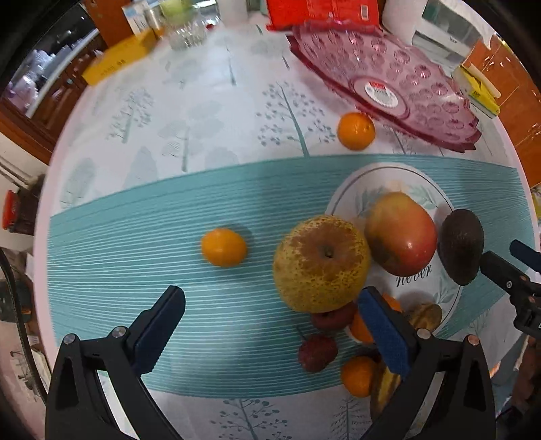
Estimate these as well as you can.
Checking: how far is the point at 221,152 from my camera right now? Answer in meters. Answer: The depth is 0.204 m.
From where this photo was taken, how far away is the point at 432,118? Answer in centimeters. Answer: 19.5 cm from the camera.
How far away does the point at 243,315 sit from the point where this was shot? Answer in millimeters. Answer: It's roughly 169 mm from the lens.
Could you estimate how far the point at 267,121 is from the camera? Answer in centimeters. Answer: Approximately 21.2 cm.
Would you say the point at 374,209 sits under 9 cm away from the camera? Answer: no
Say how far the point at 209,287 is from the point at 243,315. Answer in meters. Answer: Approximately 0.039 m.
